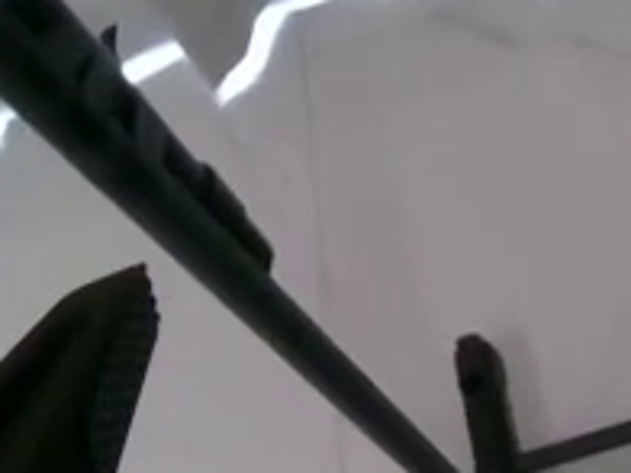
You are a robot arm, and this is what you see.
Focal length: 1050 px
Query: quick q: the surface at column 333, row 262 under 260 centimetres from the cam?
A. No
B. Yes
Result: B
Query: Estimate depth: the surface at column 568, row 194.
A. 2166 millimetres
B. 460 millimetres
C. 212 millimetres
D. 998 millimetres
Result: D
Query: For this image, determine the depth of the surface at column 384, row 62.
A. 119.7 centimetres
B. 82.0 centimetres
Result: A
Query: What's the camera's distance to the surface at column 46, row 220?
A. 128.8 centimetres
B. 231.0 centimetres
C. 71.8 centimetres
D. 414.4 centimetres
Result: A
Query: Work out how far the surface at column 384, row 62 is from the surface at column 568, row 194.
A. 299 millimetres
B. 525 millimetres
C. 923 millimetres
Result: A
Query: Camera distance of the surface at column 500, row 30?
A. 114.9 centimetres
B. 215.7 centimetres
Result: A
